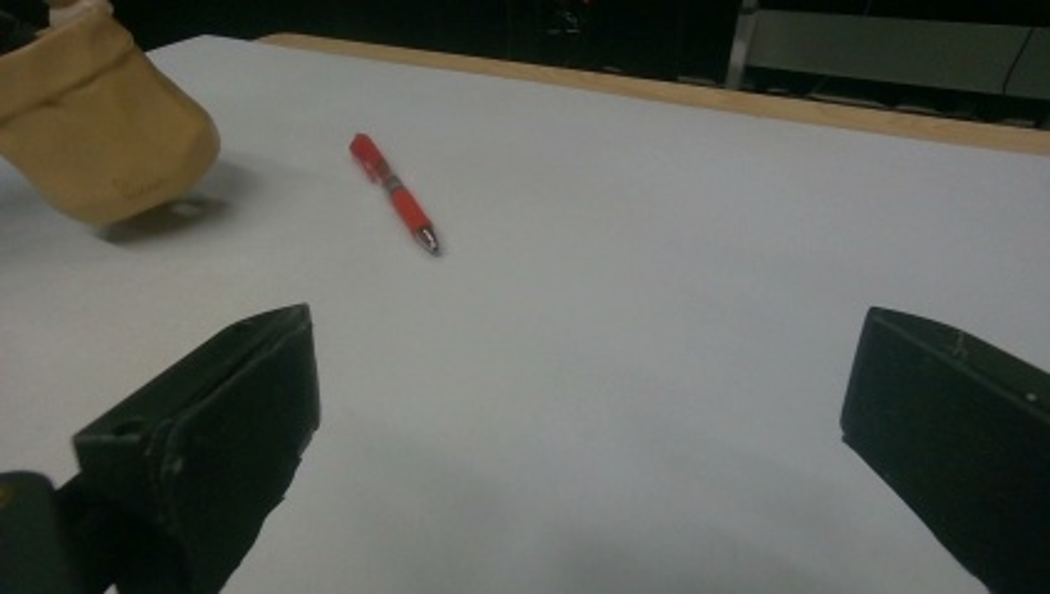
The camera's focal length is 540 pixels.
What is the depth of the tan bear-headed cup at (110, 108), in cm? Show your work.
Physical size ≈ 7.5 cm
Opposite edges: (34, 185), (153, 66)
Size in pixels = √((153 - 34)² + (185 - 66)²) = 168 px
Distance = focal length × physical size / size in pixels = 540 × 7.5 / 168 = 24.1 cm
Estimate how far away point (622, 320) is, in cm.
22.1
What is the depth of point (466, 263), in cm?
25.5
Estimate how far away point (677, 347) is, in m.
0.208
